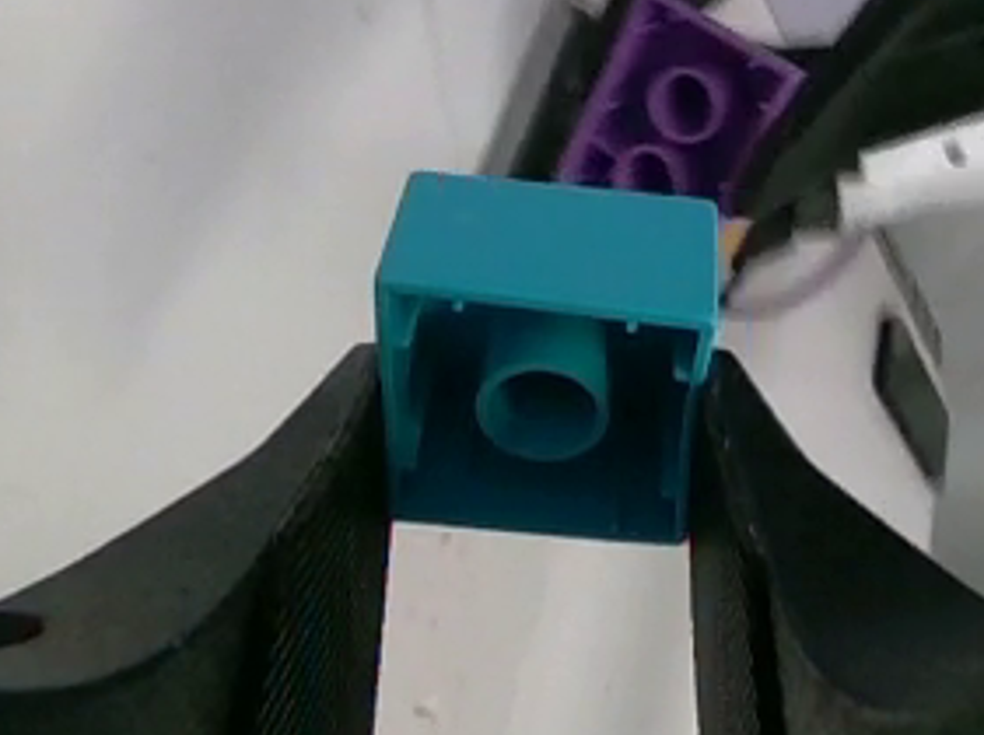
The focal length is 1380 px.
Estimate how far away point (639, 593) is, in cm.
8.3
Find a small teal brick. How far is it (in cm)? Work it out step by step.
Location: (548, 316)
Opposite edges: (380, 342), (704, 374)
Apparent size = sqrt((704 - 380)^2 + (374 - 342)^2) = 326 px
Real size: about 3.1 cm
Depth = focal length * real size / apparent size = 1380 * 3.1 / 326 = 13.1 cm
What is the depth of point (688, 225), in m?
0.140
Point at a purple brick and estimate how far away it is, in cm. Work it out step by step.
Location: (688, 99)
Opposite edges: (601, 80), (750, 149)
Apparent size = sqrt((750 - 601)^2 + (149 - 80)^2) = 164 px
Real size: about 2.9 cm
Depth = focal length * real size / apparent size = 1380 * 2.9 / 164 = 24.4 cm
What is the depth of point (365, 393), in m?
0.128
